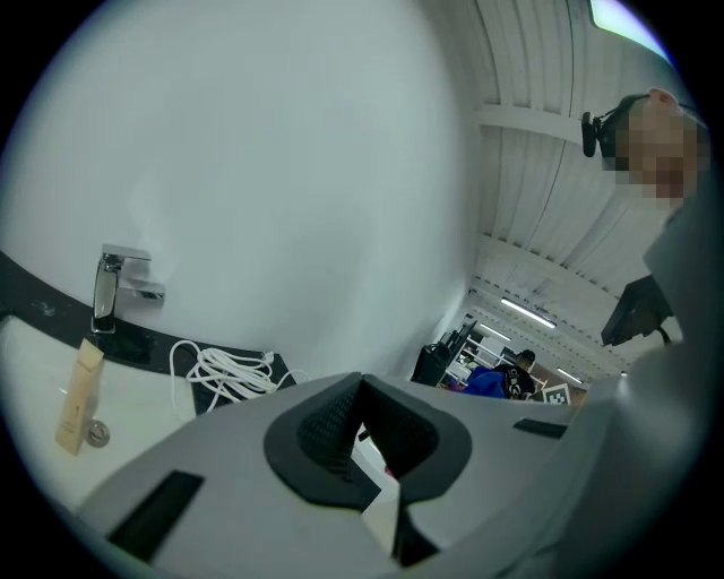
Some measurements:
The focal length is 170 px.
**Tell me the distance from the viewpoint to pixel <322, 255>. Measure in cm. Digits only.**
84.9

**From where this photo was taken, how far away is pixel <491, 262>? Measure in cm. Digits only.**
382.1

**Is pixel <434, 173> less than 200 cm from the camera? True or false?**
True.

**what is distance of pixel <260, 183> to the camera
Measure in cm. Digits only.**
50.3

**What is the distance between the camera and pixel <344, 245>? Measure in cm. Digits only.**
92.3

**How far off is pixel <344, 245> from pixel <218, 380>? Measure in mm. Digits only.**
831

